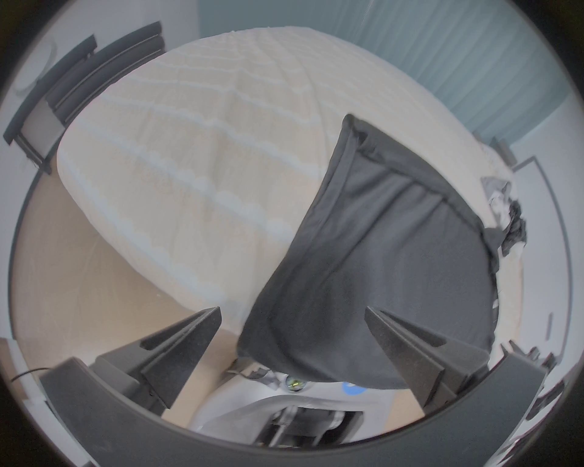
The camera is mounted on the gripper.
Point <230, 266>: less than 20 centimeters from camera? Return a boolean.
true
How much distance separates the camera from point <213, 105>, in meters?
Point <213, 105> sits about 0.166 meters away.
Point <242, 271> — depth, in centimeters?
The camera is 12.7 centimeters from point <242, 271>.
